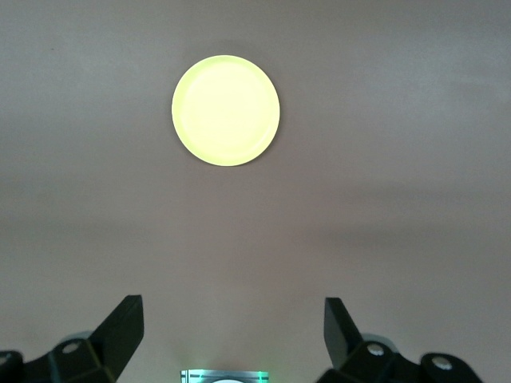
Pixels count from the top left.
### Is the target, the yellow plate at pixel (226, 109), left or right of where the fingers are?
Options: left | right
left

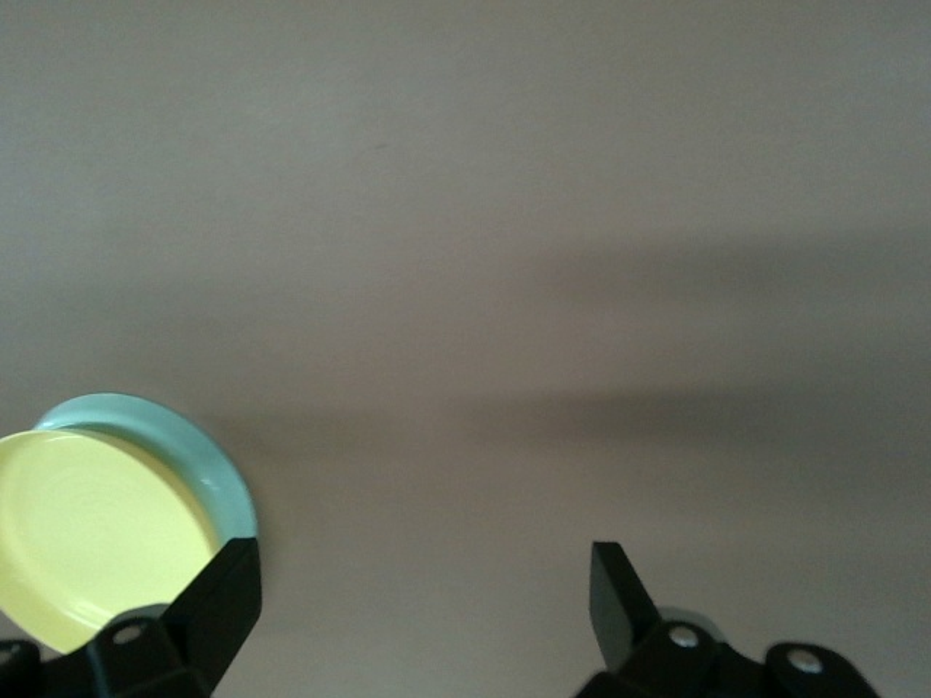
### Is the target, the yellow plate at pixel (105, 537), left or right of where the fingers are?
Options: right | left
left

